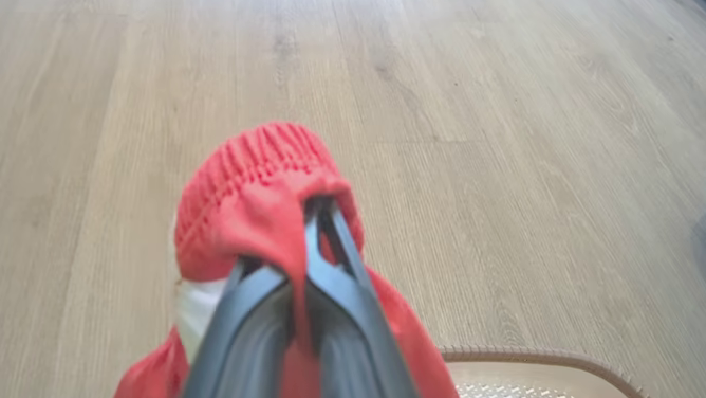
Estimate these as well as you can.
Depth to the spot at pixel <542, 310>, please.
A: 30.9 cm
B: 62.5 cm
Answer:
B
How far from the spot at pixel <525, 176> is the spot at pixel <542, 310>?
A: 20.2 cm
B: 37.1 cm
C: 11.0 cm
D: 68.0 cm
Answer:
A
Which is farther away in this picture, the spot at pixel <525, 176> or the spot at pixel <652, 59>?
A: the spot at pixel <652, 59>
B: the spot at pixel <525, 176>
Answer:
A
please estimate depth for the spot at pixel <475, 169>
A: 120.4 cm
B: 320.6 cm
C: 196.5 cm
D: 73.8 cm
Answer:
D
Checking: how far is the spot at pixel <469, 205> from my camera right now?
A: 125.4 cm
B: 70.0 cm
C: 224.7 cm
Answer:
B
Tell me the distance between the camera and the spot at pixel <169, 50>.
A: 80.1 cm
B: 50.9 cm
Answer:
A
